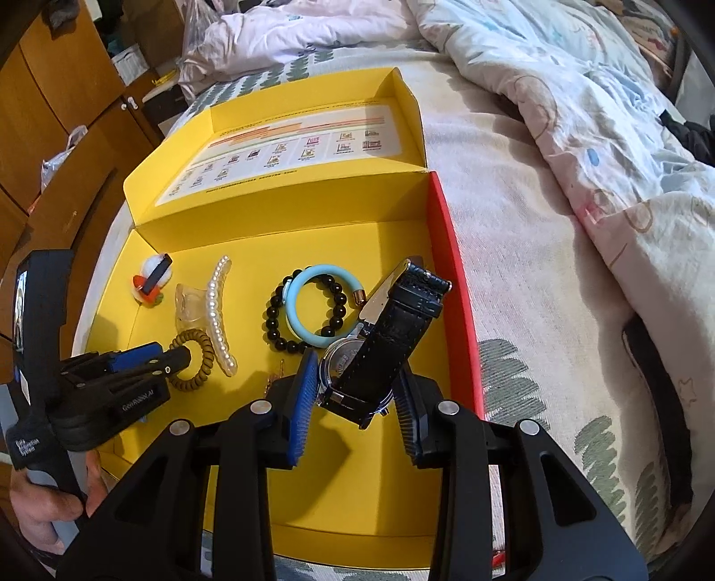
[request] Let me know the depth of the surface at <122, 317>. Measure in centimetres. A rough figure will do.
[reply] 23
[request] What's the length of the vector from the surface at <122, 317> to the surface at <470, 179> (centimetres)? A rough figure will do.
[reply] 40
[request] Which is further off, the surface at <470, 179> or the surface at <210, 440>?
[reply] surface at <470, 179>
